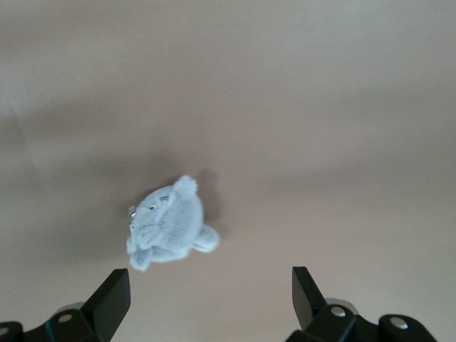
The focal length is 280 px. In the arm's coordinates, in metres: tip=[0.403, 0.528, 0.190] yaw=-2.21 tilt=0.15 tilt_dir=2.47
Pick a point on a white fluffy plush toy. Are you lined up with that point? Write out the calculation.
White fluffy plush toy: at (168, 227)
Where the gripper would land: (220, 179)
Offset right in the picture ≈ -0.060 m
Offset up in the picture ≈ -0.046 m
Picture right, in the arm's axes = (cos(yaw), sin(yaw)) = (cos(-2.21), sin(-2.21)) = (-0.597, -0.803)
Picture up, in the arm's axes = (-sin(yaw), cos(yaw)) = (0.803, -0.597)
Move = offset right × picture right + offset up × picture up = -0.060 × (-0.597, -0.803) + (-0.046) × (0.803, -0.597) = (-0.001, 0.076) m
Goal = tip + move = (0.403, 0.528) + (-0.001, 0.076) = (0.402, 0.604) m
Distance to move = √((-0.001)² + 0.076²) = 0.076 m
Lined up (within 0.02 m)? 0.076 ≥ 0.02, so no
